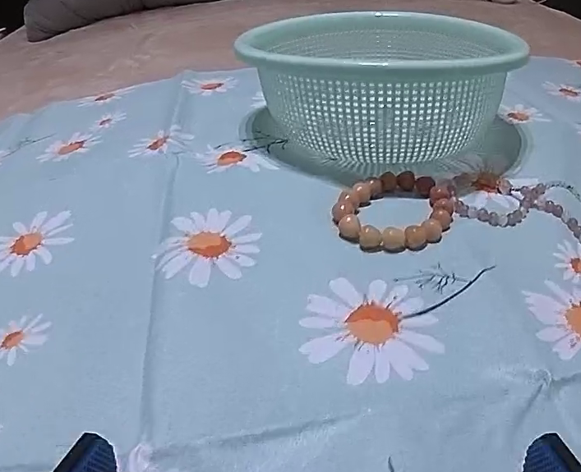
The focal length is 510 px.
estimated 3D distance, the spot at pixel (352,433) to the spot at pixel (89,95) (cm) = 53
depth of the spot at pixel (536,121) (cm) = 39
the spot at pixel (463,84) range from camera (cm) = 27
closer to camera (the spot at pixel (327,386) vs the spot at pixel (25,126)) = spot at pixel (327,386)
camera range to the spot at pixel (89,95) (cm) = 56
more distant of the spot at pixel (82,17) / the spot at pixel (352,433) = spot at pixel (82,17)
